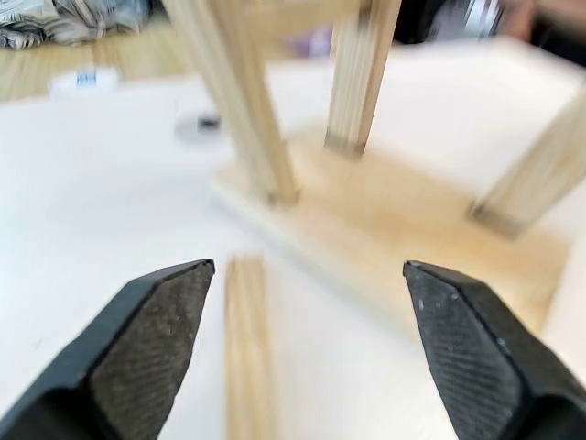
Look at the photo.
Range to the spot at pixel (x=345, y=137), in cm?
about 26.2 cm

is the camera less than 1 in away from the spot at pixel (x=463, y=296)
no

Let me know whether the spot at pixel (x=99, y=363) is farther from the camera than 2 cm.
yes

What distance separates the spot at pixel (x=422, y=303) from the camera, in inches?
about 3.3 in

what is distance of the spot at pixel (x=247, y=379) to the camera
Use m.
about 0.161 m

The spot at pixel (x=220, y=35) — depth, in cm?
about 12.7 cm

